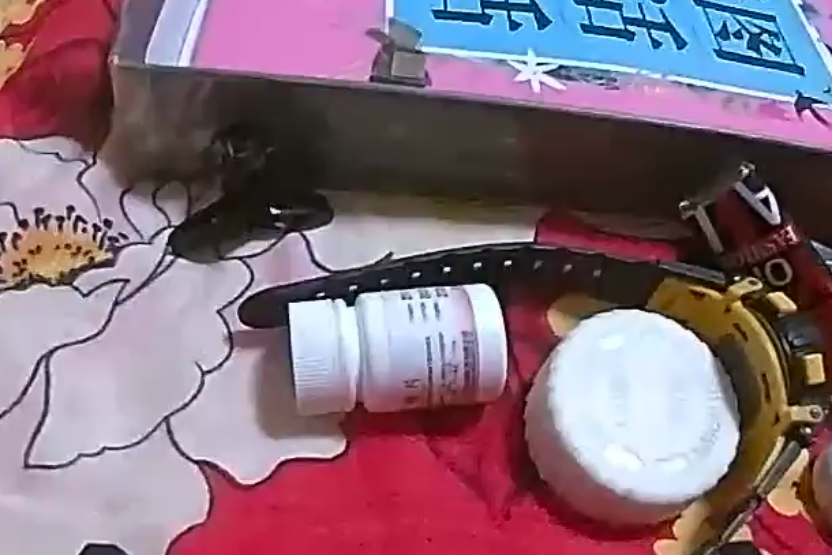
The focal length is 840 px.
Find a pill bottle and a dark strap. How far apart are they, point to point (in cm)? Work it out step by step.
Pill bottle: at (423, 344), depth: about 17.7 cm
Dark strap: at (553, 270), depth: about 20.3 cm
Difference across the image: about 3.6 cm
Depth difference = 20.3 - 17.7 = 2.6 cm
Total distance = sqrt(difference across the image^2 + depth difference^2) = sqrt(3.6^2 + 2.6^2) = 4.4 cm
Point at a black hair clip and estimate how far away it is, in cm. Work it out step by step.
Position in the image: (265, 197)
Edge pixels: (221, 131), (254, 239)
Size in the image = sqrt((254 - 221)^2 + (239 - 131)^2) = 113 px
Real size: about 2.9 cm
Distance from the camera = focal length * real size / size in the image = 840 * 2.9 / 113 = 21.6 cm
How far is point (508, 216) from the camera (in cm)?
22.5
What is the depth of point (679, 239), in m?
0.229
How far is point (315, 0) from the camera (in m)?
0.258
